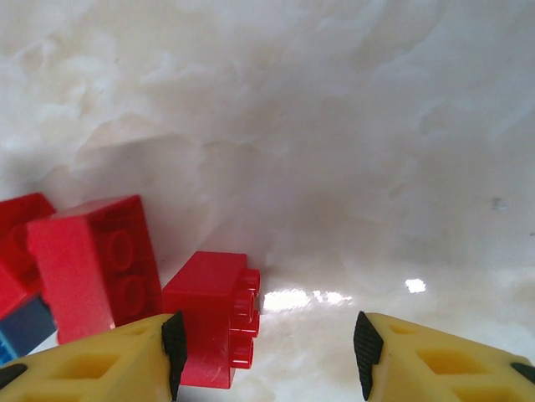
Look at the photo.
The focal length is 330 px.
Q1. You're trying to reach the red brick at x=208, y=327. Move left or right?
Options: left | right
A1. left

